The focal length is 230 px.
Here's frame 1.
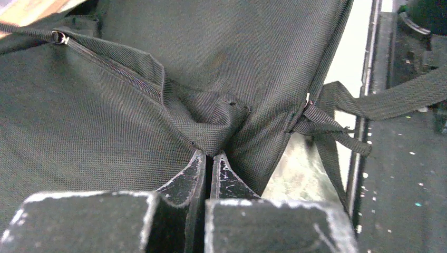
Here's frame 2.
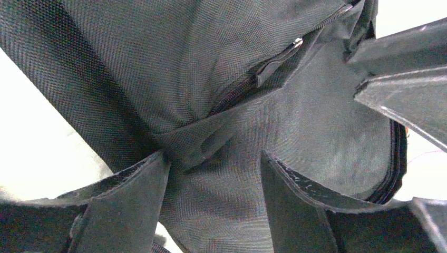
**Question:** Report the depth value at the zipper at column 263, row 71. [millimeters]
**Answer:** 161mm

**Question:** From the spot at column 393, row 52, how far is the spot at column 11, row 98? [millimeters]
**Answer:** 200mm

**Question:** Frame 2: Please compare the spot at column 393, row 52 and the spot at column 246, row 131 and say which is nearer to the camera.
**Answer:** The spot at column 393, row 52

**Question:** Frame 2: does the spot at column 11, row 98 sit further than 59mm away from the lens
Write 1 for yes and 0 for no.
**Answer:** 1

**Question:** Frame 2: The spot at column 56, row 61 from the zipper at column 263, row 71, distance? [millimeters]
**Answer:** 119mm

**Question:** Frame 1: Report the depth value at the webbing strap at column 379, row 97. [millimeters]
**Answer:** 198mm

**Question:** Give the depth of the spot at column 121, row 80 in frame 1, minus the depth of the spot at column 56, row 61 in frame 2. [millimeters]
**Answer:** 105mm

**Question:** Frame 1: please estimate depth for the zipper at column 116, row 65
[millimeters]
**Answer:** 204mm

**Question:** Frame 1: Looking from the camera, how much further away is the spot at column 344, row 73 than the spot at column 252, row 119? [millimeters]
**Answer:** 64mm

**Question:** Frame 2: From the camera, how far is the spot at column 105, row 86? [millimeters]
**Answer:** 113mm

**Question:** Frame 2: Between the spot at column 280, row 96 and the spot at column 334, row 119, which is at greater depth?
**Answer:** The spot at column 334, row 119

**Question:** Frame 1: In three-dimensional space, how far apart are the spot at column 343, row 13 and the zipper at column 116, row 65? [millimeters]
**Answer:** 191mm

